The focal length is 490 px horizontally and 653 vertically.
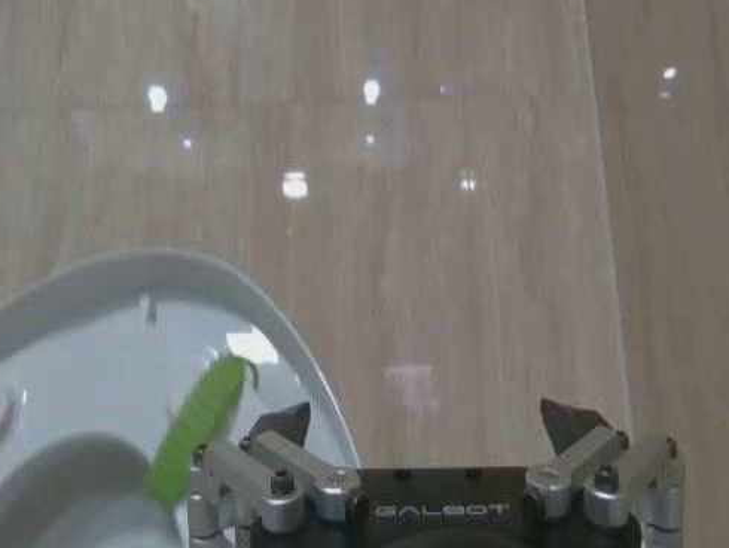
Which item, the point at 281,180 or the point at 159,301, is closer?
the point at 159,301

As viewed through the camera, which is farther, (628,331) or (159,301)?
(628,331)

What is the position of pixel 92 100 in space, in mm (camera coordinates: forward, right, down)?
(640, -342, -165)

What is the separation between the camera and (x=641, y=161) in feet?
1.719

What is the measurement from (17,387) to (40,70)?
48.0 cm

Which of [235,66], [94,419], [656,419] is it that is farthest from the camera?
[235,66]

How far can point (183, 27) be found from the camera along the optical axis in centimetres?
65.1

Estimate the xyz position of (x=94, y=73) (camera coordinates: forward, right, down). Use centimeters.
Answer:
(64.7, -34.4, -19.2)

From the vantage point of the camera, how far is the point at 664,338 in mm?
493

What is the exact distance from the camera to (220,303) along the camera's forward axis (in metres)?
0.333

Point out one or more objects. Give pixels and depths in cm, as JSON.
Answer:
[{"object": "lid", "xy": [78, 338], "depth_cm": 31.9}]

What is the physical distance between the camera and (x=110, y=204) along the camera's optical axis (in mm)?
616

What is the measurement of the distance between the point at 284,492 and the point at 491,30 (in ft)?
1.994

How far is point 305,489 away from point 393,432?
0.435 m

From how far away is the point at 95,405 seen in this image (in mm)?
290

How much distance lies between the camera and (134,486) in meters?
0.302

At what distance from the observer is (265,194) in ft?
1.998

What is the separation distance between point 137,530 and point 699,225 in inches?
19.73
